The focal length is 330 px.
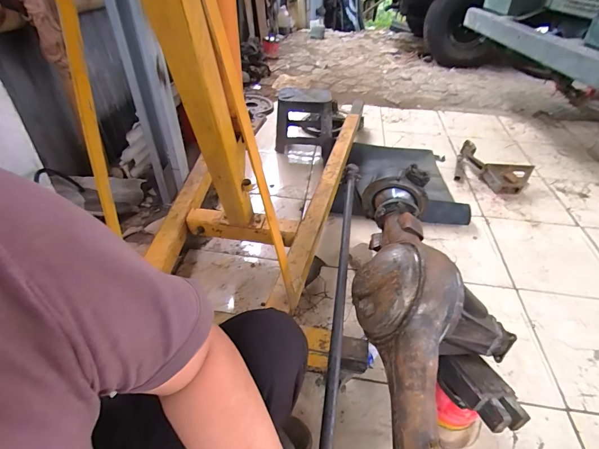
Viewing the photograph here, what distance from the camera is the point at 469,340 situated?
0.70 meters

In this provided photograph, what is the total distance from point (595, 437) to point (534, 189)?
1040mm

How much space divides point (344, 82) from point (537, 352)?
2054mm

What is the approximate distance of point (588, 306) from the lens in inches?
41.46

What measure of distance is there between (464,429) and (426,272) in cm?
47.0

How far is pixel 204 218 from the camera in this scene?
3.754 feet

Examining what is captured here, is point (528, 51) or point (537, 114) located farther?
point (537, 114)

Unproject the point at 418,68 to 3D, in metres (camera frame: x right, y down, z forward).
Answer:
(0.926, -1.221, 2.561)

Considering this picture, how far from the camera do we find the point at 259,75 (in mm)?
2415

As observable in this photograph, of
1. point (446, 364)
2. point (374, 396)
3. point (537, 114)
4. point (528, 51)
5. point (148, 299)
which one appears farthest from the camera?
point (537, 114)

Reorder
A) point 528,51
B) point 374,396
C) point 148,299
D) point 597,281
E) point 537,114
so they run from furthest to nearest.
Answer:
point 537,114, point 528,51, point 597,281, point 374,396, point 148,299

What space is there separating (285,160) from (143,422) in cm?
151.7

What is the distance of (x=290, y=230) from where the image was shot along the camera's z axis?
1.12m

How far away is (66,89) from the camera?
1.00 metres

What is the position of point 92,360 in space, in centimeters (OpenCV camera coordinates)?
(-12.3, 8.1, 19.5)

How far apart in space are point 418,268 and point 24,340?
637mm

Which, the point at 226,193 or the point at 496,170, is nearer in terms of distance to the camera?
the point at 226,193

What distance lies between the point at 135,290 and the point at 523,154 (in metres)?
2.01

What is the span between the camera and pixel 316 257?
119.2 centimetres

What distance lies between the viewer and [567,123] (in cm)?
187.3

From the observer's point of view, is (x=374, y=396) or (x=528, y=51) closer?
(x=374, y=396)

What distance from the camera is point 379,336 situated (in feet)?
2.28

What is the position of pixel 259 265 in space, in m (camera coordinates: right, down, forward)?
(-0.148, 0.152, 1.205)
